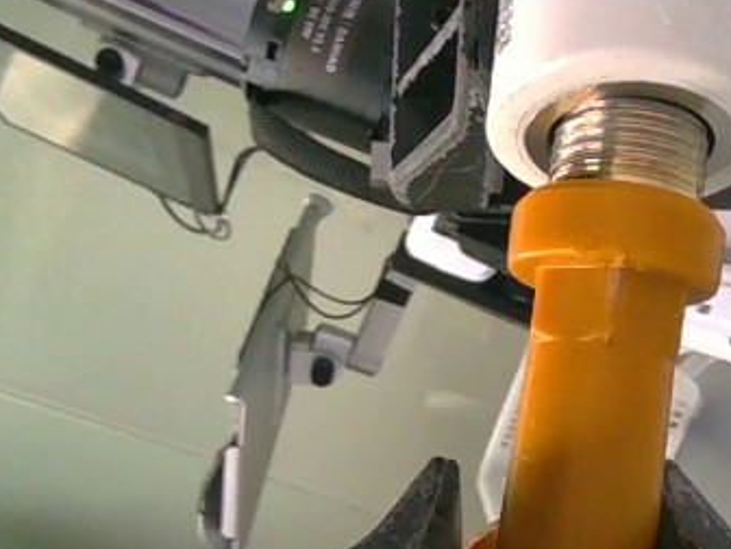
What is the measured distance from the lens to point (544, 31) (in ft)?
0.362

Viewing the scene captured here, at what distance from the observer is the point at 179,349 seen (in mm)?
1531

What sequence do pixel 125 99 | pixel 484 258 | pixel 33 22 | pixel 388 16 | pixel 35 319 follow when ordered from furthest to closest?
pixel 35 319 → pixel 33 22 → pixel 125 99 → pixel 484 258 → pixel 388 16

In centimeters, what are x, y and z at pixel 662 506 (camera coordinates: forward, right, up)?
(10.9, 3.6, -2.8)

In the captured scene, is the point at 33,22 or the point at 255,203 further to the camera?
the point at 255,203

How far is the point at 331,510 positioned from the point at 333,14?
5.112ft

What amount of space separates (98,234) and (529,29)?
1.361 metres

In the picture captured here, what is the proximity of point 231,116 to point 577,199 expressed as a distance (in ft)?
2.501

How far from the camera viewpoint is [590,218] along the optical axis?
0.352ft

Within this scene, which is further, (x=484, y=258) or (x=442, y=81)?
(x=484, y=258)

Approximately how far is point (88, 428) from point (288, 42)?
153.6cm

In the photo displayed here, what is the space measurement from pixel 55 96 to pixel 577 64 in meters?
0.685

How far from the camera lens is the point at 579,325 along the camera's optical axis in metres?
0.108

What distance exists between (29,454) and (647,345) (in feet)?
6.100

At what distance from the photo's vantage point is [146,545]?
1.941 m

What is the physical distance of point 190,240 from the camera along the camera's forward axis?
1.356 metres

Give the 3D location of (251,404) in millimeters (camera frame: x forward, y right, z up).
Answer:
(729, -82, -98)

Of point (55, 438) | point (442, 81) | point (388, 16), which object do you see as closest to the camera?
point (442, 81)

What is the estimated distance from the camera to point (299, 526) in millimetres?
1824

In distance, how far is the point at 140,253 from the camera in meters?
1.420

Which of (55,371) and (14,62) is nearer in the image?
(14,62)

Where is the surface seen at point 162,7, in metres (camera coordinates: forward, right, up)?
(0.792, -0.151, 0.204)

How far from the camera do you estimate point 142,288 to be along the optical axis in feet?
4.810
